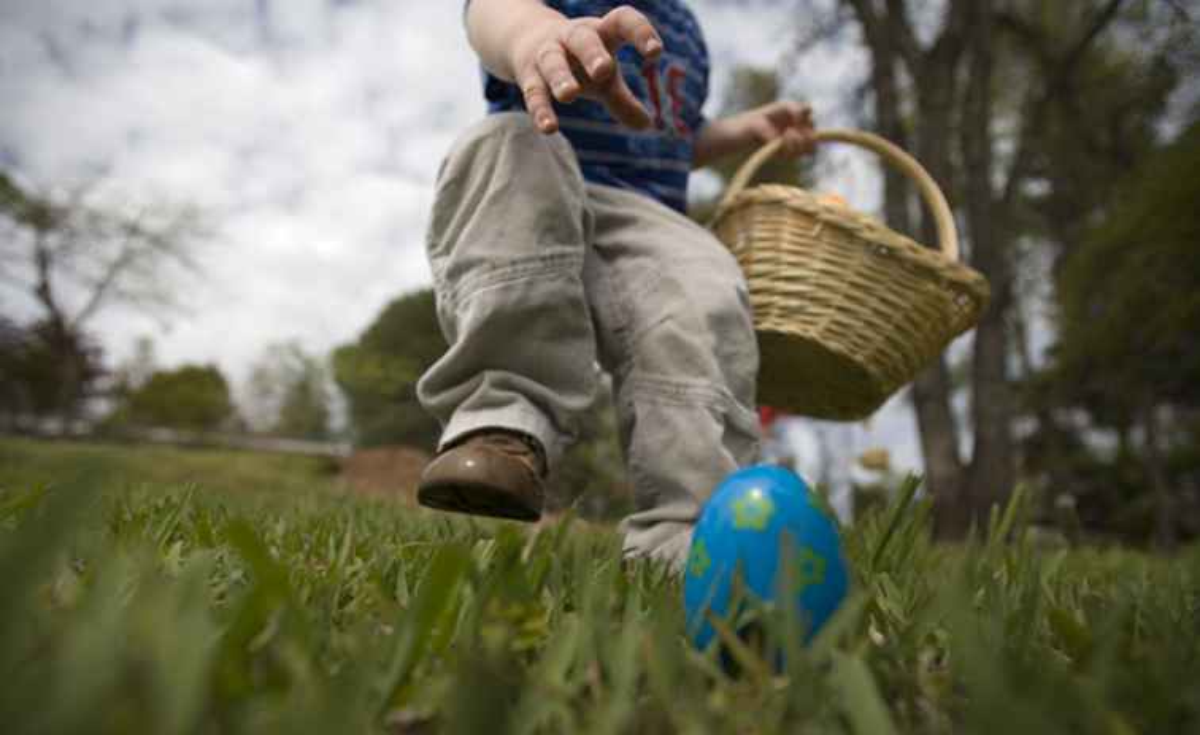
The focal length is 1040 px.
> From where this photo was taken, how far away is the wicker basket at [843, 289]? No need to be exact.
98 centimetres
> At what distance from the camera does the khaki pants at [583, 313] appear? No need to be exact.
91 centimetres
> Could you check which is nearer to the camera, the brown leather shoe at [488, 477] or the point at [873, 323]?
the brown leather shoe at [488, 477]
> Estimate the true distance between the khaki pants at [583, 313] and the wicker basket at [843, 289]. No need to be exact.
26 centimetres
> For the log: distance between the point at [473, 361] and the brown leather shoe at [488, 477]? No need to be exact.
14 centimetres
